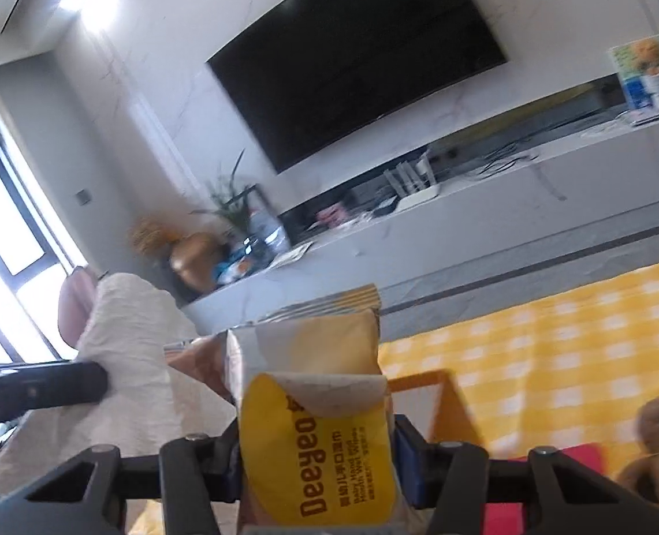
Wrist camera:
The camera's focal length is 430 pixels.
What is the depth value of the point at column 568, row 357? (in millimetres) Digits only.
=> 412
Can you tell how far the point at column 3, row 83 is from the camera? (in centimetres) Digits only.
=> 203.6
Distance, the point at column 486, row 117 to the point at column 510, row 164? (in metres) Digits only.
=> 0.250
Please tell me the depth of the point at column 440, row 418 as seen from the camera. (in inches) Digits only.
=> 11.0
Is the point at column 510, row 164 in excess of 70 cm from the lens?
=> Yes
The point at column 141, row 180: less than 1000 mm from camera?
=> No
